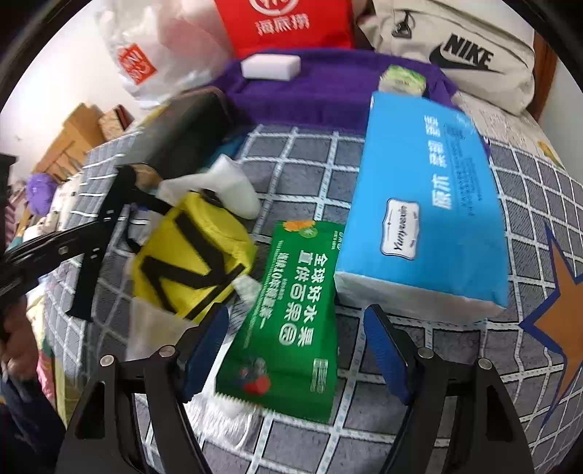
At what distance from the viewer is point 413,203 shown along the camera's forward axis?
0.089 metres

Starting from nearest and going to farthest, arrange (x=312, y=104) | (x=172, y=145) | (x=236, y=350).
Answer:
(x=236, y=350), (x=172, y=145), (x=312, y=104)

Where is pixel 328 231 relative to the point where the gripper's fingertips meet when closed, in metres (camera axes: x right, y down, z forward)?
(0.020, -0.047, 0.017)

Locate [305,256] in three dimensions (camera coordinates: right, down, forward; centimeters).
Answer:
(0.5, 0.5, 13.3)

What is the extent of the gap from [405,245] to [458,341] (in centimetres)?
8.4

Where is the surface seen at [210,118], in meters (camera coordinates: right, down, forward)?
(-0.088, -0.133, 0.190)

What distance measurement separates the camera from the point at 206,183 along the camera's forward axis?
0.148 metres

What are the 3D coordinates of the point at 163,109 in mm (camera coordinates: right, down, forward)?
(-153, -159, 189)

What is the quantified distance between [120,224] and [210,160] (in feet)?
0.432

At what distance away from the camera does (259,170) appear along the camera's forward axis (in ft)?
0.625

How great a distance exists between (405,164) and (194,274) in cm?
13.8

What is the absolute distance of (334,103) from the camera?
17.1cm

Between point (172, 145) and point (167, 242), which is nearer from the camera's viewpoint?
point (167, 242)

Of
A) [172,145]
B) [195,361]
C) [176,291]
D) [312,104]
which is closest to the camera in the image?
[195,361]

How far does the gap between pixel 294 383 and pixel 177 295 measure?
0.095m

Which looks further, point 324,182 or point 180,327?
point 324,182

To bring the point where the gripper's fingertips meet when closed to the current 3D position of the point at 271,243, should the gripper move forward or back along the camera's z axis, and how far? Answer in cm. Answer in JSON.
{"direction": "forward", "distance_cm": 2.1}

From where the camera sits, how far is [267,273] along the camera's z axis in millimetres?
128

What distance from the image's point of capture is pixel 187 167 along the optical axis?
0.186 metres

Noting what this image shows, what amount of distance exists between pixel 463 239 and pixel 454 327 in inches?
2.61

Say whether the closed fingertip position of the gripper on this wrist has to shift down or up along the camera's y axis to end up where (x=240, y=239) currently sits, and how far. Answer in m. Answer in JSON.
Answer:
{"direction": "up", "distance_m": 0.042}

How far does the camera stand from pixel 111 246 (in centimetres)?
18.8

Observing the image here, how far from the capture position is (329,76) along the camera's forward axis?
25.7cm

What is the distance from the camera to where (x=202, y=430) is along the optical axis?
0.107 m

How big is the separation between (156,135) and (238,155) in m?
0.086

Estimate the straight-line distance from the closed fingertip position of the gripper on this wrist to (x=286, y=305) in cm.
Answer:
2.1

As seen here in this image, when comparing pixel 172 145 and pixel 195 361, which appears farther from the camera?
pixel 172 145
